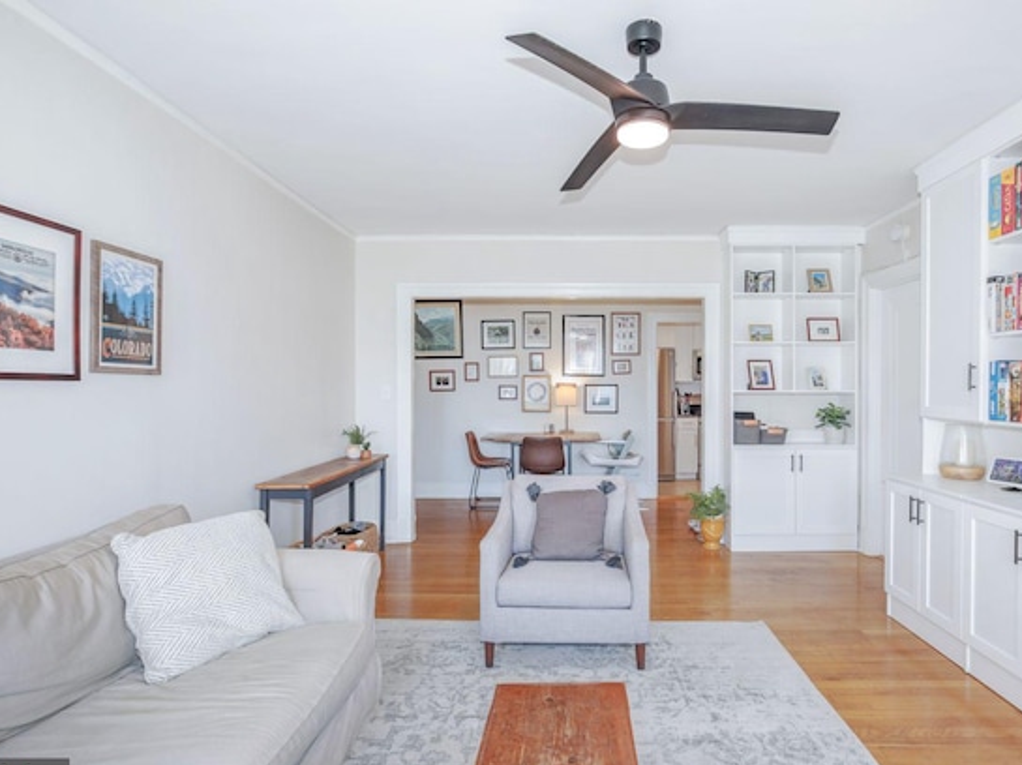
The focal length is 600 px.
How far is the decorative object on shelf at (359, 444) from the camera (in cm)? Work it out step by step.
Edge pixels: (354, 423), (354, 459)
True size ~ 28.2 cm
Size in the image = 459 - 423 = 36 px
Distance = focal length * true size / size in the image = 600 * 28.2 / 36 = 470.0 cm
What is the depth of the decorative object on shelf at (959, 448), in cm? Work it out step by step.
Edge pixels: (962, 423), (962, 480)
True size ~ 30.4 cm
Size in the image = 480 - 423 = 57 px
Distance = focal length * true size / size in the image = 600 * 30.4 / 57 = 320.0 cm
